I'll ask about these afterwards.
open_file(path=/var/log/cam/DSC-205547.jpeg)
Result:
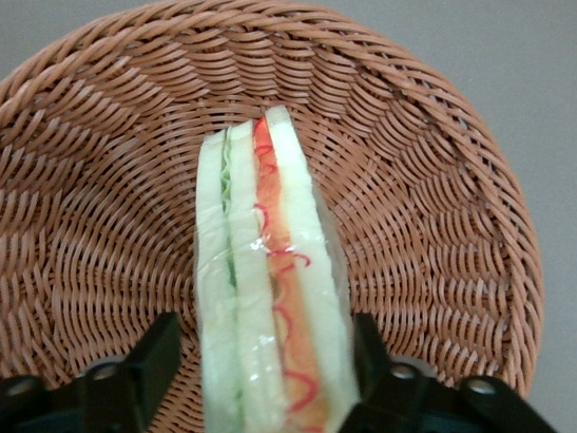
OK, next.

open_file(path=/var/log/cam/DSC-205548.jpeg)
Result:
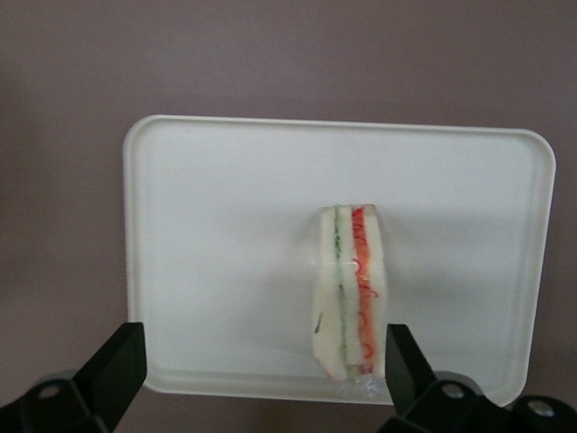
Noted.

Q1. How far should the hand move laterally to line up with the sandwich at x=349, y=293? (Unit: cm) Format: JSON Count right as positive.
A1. {"right_cm": 5.3}

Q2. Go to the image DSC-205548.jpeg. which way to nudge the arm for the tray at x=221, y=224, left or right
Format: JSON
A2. {"estimate": "left"}

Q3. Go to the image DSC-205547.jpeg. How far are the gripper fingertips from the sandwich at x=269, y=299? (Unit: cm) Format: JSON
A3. {"estimate_cm": 3.4}

